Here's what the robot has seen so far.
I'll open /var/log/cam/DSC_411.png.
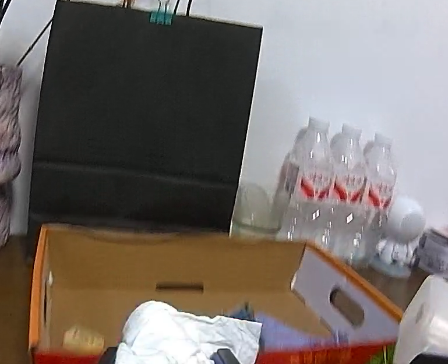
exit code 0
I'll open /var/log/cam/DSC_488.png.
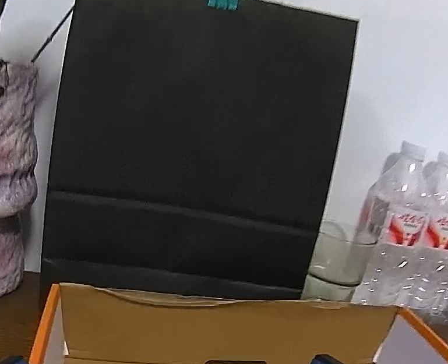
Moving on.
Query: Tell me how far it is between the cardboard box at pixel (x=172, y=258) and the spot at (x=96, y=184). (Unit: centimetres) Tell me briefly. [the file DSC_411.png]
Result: ~12.7 cm
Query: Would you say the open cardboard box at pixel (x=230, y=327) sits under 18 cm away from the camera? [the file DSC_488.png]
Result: no
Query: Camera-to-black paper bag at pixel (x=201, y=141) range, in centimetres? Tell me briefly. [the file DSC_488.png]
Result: 38.0 cm, roughly.
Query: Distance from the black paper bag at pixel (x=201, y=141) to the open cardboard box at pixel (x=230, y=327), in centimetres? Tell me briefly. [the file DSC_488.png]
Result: Close to 16.3 cm.
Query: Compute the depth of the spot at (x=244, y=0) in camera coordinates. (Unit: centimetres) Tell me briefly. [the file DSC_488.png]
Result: Around 36.7 cm.
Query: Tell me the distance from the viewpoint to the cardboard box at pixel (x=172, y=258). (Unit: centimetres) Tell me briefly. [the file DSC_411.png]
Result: That's 49.3 cm.
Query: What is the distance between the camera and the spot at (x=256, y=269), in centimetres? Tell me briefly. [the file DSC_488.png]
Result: 40.6 cm, roughly.
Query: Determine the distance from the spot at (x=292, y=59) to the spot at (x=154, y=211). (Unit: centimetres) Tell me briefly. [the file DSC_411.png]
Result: Looks like 32.1 cm.
